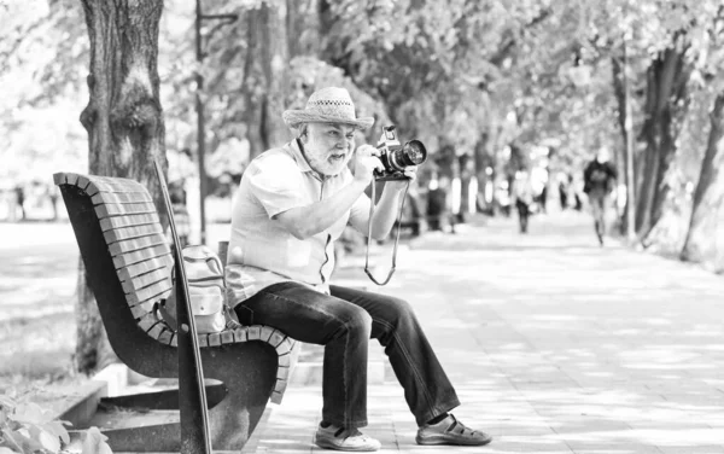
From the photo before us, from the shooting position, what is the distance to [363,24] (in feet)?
111

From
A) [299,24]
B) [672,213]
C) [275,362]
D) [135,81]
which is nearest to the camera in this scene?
[275,362]

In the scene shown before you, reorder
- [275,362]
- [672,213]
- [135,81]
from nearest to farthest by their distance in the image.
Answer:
[275,362] < [135,81] < [672,213]

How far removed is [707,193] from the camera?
4079 cm

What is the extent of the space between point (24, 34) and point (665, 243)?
2036 centimetres

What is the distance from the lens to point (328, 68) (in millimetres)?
30730

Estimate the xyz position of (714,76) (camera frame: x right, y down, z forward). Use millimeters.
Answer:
(5910, -2515, 44683)

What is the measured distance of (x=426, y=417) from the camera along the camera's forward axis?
12.0 meters

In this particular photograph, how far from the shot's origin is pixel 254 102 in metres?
34.7

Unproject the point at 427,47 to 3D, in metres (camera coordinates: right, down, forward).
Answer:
(0.99, -2.69, 40.05)

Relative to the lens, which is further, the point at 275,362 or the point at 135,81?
the point at 135,81

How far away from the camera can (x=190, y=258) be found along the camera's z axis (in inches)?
405

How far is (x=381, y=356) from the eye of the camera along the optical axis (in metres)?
17.0

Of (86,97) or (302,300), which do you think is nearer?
(302,300)

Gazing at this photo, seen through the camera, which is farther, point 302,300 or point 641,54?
point 641,54

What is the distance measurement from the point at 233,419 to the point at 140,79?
547 cm

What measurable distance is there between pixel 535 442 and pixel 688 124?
41.1 metres

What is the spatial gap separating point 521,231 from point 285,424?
5430 centimetres

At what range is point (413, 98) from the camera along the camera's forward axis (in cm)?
4150

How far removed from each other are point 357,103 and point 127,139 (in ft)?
60.3

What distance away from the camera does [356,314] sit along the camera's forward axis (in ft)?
37.0

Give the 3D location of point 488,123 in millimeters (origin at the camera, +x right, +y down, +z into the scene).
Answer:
(2381, -1948, 50385)

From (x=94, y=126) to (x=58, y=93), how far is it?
59.5ft
